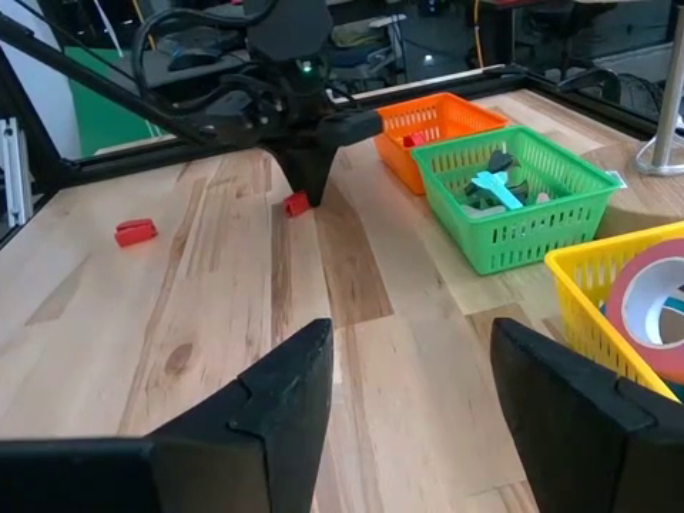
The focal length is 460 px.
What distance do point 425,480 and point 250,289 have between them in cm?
21.8

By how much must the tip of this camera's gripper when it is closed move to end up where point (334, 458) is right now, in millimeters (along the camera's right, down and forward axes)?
(-22, 86, 131)

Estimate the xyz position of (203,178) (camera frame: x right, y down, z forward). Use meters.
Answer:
(-0.182, -0.103, 0.625)

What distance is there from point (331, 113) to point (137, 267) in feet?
0.77

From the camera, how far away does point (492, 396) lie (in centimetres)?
24.9

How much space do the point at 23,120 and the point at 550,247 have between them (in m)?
0.68

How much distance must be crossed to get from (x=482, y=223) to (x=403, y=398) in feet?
0.41

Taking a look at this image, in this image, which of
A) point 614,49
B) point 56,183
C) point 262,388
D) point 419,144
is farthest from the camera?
point 614,49

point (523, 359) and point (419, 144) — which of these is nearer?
point (523, 359)

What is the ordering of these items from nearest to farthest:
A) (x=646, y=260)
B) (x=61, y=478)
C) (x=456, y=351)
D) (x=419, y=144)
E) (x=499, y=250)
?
(x=61, y=478) → (x=646, y=260) → (x=456, y=351) → (x=499, y=250) → (x=419, y=144)

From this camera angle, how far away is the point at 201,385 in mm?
305

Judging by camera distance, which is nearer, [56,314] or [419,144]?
[56,314]

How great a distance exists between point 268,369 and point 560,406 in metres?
0.05

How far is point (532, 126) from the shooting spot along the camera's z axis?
22.28 inches

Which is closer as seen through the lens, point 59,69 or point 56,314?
point 56,314

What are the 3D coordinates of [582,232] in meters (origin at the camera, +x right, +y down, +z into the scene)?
(0.175, -0.017, 0.323)

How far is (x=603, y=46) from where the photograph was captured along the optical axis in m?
3.40

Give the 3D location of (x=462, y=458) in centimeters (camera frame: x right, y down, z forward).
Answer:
(6.0, 10.0, 22.4)

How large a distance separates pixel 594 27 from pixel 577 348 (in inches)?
156.73

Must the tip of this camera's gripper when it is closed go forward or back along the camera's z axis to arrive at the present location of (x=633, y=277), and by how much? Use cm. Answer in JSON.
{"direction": "forward", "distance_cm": 10.2}

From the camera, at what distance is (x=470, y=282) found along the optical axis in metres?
0.34

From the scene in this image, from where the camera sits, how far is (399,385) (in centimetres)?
27.0

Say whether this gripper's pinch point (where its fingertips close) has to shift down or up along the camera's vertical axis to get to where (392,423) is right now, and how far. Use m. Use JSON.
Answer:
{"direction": "down", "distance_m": 0.073}

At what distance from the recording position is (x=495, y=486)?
8.22 inches

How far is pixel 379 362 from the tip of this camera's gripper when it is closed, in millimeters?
187

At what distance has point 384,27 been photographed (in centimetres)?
351.7

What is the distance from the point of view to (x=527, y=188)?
38.0 centimetres
